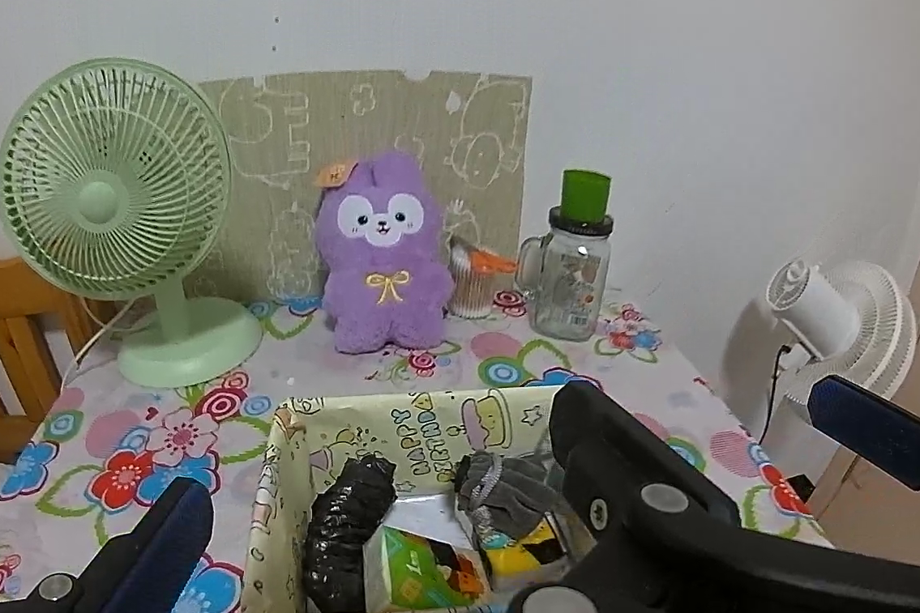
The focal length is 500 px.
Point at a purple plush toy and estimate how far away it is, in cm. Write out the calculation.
Location: (382, 253)
Edges: (321, 258), (440, 247)
Size in the image = √((440 − 321)² + (258 − 247)²) = 120 px
Real size ≈ 12.7 cm
Depth = focal length × real size ÷ size in the image = 500 × 12.7 ÷ 120 = 52.9 cm
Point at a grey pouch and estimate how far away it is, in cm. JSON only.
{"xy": [497, 491], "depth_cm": 27.9}
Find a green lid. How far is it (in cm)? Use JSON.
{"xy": [585, 195], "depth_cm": 47.6}
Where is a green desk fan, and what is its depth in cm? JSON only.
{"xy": [114, 204], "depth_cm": 32.4}
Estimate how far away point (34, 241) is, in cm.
33.2
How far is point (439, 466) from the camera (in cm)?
32.7
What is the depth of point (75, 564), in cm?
27.6
